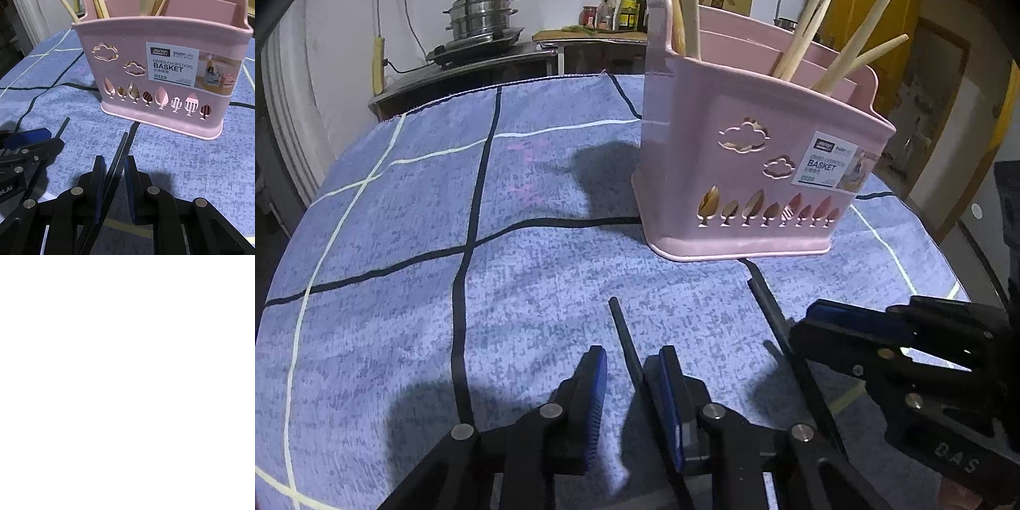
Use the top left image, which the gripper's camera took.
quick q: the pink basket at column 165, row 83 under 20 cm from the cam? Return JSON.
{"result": true}
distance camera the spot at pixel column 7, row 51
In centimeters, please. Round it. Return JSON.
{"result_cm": 230}
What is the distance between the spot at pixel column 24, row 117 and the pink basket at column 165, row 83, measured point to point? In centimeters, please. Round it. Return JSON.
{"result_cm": 20}
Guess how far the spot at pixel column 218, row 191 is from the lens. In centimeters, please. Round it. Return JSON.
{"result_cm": 11}
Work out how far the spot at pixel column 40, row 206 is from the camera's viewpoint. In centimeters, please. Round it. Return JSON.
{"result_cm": 7}
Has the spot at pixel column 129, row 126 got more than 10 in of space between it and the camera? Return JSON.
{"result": false}
